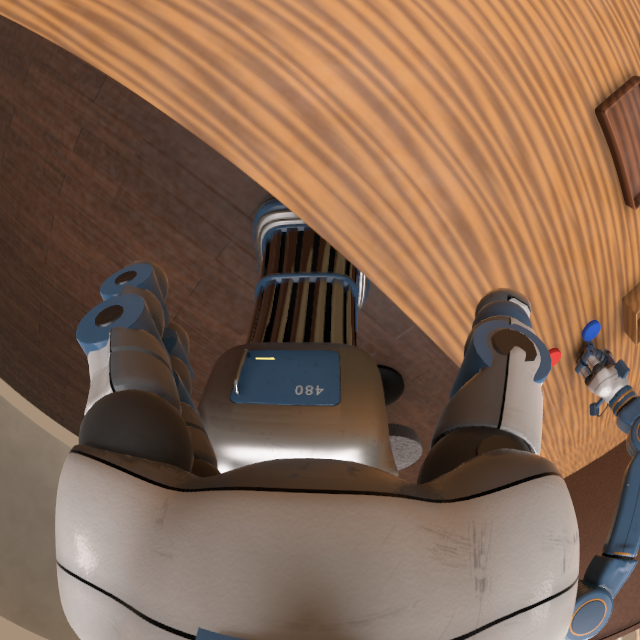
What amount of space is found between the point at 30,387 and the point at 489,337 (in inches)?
168.54

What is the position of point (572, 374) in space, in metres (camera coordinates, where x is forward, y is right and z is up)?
(0.497, 0.566, -0.122)

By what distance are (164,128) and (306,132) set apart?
112.4 cm

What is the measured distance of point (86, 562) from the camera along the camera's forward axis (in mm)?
24

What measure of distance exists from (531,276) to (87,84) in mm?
1763

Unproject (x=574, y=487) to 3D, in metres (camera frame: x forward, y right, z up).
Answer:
(1.630, 2.200, -1.448)

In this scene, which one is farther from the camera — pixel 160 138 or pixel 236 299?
pixel 236 299

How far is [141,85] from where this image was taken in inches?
8.83

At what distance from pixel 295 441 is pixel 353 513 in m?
0.420

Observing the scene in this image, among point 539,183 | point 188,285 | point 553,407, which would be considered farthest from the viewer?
point 188,285

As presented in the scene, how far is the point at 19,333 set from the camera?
177.8 centimetres

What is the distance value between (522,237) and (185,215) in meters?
1.310

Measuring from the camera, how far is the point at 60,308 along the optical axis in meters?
1.578

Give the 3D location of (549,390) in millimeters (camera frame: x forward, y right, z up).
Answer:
(528, 521, -160)

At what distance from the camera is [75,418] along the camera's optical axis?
2.600 meters

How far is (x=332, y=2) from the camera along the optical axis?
0.177 meters

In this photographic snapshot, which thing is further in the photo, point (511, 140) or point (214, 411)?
point (214, 411)

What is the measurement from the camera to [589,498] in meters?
1.453

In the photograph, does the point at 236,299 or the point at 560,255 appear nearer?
the point at 560,255

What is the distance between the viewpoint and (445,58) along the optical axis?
0.208 meters

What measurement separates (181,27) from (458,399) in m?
0.399

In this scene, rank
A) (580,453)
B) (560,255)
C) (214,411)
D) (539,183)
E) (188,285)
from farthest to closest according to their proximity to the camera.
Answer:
(188,285) > (580,453) > (214,411) > (560,255) > (539,183)

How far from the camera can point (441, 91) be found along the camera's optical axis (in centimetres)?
23.2
